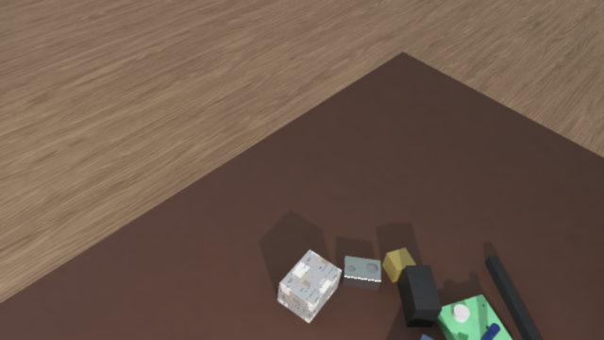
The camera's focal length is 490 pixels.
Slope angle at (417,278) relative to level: 0°
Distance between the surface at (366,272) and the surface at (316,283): 12 cm
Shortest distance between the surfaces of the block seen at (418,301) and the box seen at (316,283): 13 cm
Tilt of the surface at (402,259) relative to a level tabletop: 0°
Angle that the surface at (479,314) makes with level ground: 0°
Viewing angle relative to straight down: 45°
